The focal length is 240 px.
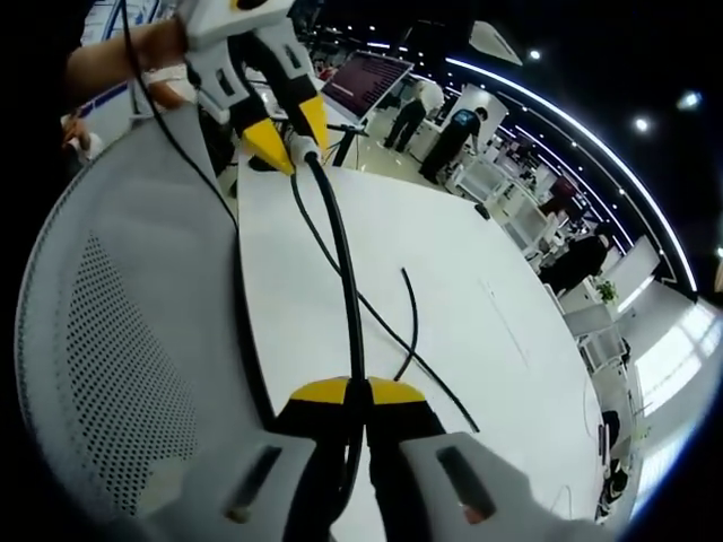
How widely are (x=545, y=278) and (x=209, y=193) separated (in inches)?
123.85

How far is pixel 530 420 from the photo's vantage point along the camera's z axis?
13.95 inches

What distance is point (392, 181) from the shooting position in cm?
77.9

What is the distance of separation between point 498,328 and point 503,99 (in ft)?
21.28

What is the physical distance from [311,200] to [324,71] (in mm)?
5006

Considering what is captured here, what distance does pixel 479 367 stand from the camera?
39.7 cm

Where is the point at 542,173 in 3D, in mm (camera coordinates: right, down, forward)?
(4672, -2570, 4396)

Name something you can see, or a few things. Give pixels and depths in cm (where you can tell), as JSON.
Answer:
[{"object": "cable", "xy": [341, 265]}, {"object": "gland", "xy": [303, 150], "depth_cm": 13.3}]

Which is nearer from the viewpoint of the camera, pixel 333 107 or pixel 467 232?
pixel 333 107

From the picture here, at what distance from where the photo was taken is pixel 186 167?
20.9cm

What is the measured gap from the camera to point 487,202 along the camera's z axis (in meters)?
2.61

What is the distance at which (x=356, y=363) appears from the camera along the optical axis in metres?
0.12

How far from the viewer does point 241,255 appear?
1.106ft

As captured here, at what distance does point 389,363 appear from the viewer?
12.99 inches

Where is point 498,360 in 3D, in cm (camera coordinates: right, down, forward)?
(30.1, 19.1, 43.2)

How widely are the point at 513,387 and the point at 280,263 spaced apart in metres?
0.53

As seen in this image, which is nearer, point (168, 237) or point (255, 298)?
point (168, 237)

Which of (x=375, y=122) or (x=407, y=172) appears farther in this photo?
(x=375, y=122)
